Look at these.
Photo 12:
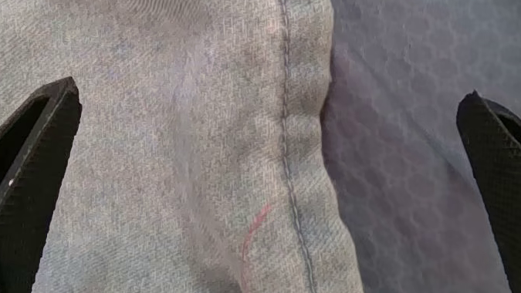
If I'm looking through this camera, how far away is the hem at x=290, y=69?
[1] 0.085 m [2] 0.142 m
2
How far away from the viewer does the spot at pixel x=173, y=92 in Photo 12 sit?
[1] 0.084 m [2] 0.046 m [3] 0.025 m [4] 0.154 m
4
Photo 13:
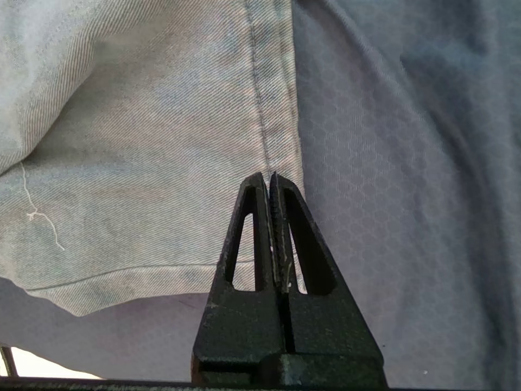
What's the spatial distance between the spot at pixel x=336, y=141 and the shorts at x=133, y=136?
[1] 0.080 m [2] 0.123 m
2
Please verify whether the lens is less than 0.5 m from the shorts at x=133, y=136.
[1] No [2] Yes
2
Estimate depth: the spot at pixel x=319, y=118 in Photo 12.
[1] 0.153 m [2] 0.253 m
1
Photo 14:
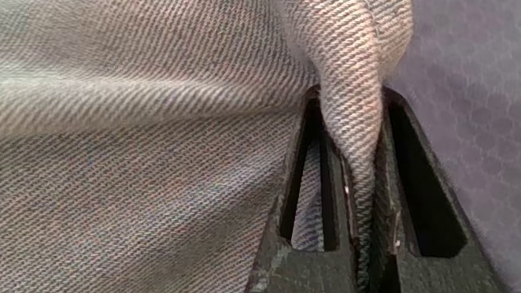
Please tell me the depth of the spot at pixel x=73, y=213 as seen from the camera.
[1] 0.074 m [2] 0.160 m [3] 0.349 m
2
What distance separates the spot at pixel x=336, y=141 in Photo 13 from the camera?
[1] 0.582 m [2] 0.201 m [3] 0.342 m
2
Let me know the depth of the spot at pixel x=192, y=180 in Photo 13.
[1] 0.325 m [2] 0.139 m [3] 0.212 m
3
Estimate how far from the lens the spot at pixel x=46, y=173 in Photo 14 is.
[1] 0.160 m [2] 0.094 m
1
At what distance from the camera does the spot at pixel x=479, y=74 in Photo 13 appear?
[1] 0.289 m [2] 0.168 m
2
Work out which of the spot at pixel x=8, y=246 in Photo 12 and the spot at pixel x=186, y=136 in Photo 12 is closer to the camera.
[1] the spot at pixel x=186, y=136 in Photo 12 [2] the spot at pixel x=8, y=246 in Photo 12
2
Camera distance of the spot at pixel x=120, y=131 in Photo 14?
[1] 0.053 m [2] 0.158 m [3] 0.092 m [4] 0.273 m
2
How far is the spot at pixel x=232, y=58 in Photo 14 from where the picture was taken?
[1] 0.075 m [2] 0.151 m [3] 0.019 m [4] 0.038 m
2
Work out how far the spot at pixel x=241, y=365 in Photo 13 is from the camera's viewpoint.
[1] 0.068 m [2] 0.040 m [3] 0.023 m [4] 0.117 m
1
